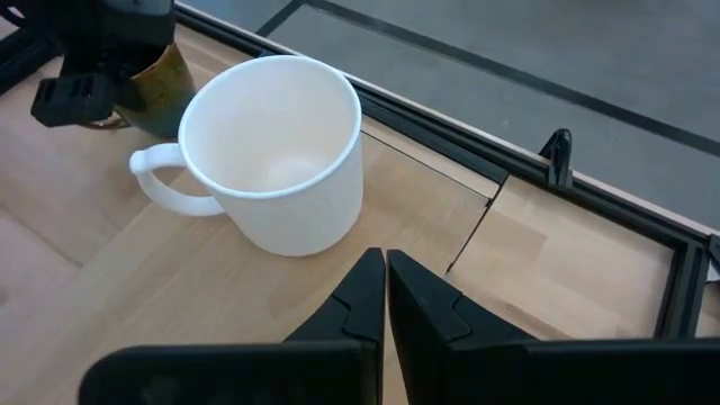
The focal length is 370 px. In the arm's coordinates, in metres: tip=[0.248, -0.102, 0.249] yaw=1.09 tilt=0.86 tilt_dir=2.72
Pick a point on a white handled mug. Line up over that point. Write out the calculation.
White handled mug: at (266, 146)
Spot straight below the gripper: (390, 359)
Gap right in the picture ≈ -0.073 m
Gap up in the picture ≈ 0.104 m
Picture right, in the arm's axes = (cos(yaw), sin(yaw)) = (cos(1.09), sin(1.09)) = (0.462, 0.887)
Picture up, in the arm's axes = (-sin(yaw), cos(yaw)) = (-0.887, 0.462)
Move = gap right * picture right + gap up * picture up = -0.073 * (0.462, 0.887) + 0.104 * (-0.887, 0.462) = (-0.126, -0.017) m
New position = tip + move = (0.248, -0.102) + (-0.126, -0.017) = (0.122, -0.119) m
Length of the move = sqrt((-0.126)^2 + (-0.017)^2) = 0.127 m
Already lined up (within 0.02 m)? 0.127 >= 0.02, so no
